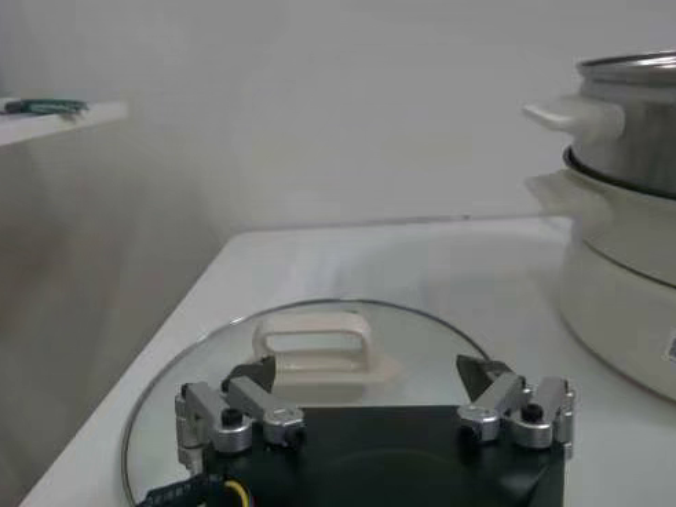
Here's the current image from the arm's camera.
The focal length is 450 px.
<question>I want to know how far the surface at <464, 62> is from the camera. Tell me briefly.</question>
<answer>The surface at <464, 62> sits about 59.3 centimetres away.</answer>
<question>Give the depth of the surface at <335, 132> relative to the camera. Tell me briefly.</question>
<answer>It's 64.6 centimetres away.</answer>
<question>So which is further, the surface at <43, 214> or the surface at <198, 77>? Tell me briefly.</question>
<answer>Probably the surface at <43, 214>.</answer>
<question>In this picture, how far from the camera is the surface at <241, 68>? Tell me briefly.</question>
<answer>Somewhere near 62.1 centimetres.</answer>
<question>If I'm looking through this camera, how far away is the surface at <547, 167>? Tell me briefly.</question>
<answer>Roughly 63.9 centimetres.</answer>
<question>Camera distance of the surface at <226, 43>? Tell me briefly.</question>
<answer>Depth: 61.0 centimetres.</answer>
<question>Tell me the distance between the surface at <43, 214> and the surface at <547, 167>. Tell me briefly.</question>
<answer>It's about 78.4 centimetres.</answer>
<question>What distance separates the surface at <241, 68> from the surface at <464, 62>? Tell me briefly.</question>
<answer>About 30.0 centimetres, straight-line.</answer>
